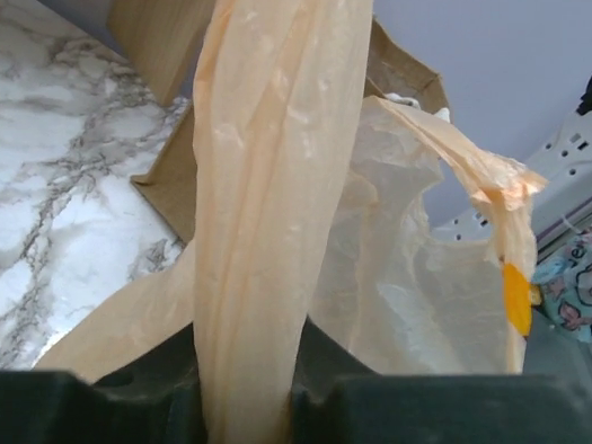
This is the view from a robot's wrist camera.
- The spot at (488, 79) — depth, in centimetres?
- ~68.5cm
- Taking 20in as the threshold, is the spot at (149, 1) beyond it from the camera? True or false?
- true
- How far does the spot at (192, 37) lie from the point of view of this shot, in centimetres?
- ~59.8cm
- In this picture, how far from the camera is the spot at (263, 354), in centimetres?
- ~8.0cm
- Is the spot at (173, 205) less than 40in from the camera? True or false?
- true
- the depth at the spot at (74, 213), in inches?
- ~17.4in
